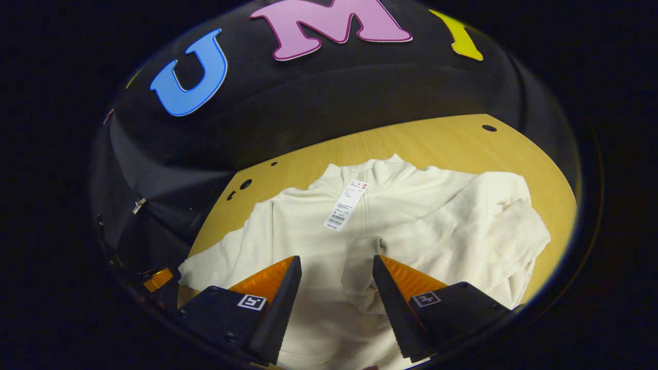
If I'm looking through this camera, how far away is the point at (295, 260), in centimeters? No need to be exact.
about 14 centimeters
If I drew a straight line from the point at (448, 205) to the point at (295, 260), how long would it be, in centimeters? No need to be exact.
about 22 centimeters
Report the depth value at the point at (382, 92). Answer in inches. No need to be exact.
about 15 inches
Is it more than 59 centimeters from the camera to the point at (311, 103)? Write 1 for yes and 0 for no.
0
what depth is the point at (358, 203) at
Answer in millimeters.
about 289 millimeters
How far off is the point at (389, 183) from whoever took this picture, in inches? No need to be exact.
about 12 inches
